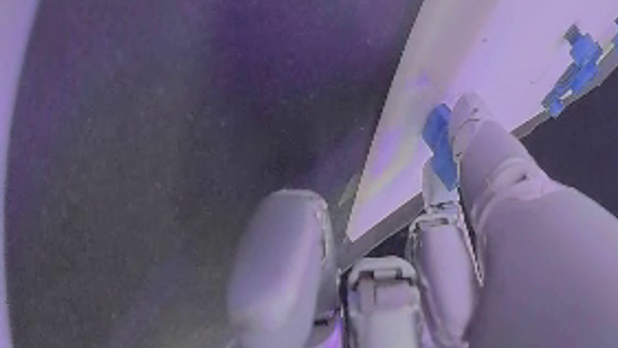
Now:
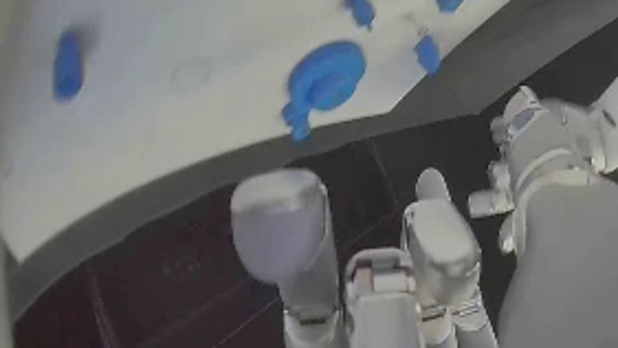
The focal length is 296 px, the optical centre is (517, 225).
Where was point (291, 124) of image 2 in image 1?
[550, 108]
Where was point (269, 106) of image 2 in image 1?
[539, 96]
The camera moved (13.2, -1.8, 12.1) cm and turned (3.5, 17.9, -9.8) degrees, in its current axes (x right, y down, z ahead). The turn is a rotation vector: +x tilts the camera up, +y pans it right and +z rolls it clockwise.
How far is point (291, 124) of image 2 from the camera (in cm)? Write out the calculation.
In image 1: (550, 108)
Lens distortion: too large to triangulate
Estimated depth ~ 18.7 cm
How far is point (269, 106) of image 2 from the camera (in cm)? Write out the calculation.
In image 1: (539, 96)
Lens distortion: too large to triangulate
Estimated depth ~ 16.7 cm
